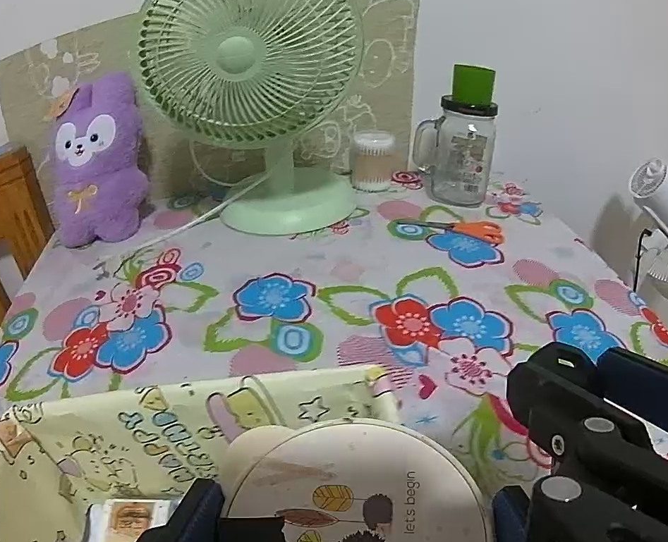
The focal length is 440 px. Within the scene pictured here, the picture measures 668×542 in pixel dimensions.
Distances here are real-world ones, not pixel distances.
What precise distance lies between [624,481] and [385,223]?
0.46 metres

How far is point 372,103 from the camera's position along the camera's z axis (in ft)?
1.96

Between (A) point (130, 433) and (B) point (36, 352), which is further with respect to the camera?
(B) point (36, 352)

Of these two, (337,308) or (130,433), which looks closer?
(130,433)

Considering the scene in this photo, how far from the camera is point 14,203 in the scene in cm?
49.5

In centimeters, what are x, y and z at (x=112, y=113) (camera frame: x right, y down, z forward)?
(-26.9, -20.9, 46.5)

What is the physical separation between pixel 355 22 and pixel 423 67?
0.27 meters

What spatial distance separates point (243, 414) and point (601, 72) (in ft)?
2.59

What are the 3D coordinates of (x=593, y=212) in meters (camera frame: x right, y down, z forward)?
(0.522, -0.147, 0.775)

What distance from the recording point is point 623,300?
39.0 centimetres

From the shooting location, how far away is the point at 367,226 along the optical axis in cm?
49.9

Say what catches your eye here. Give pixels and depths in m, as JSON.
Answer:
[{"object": "yellow cartoon-print box", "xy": [125, 444], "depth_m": 0.179}, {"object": "small packet", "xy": [125, 525], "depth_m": 0.180}, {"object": "purple plush toy", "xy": [97, 162], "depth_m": 0.461}, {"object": "small cotton-swab jar", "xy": [372, 162], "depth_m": 0.568}, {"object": "green desk fan", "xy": [252, 70], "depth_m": 0.348}]

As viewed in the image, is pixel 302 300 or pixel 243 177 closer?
pixel 302 300

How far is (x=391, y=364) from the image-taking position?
30.9 cm

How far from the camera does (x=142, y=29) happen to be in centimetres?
33.4

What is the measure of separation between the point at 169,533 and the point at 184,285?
354mm

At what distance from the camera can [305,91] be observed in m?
0.37

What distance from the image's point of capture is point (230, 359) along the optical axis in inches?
12.54
